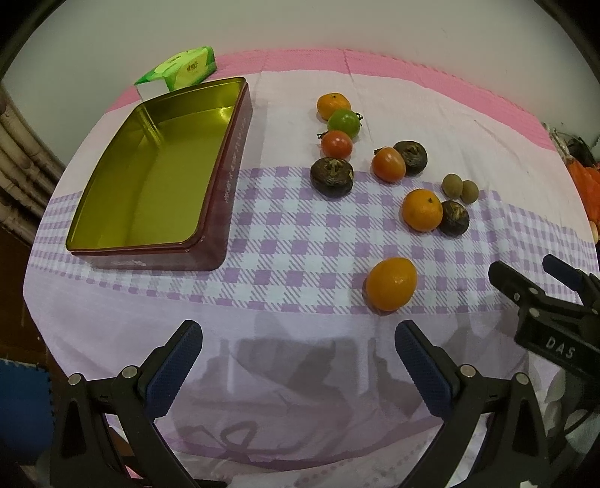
The distance of the open gold-lined maroon rectangular tin at 150,179 from the green tomato at 344,122 is about 0.231 m.
Relative to the camera, the red tomato at 336,144 sits at a depth of 0.205 m.
The segment joining the checked purple-and-white tablecloth at 292,240 and the red tomato at 336,144 has a length of 0.104 m.
Seen from the camera, the green tomato at 344,122 lies at a depth of 0.210 m.
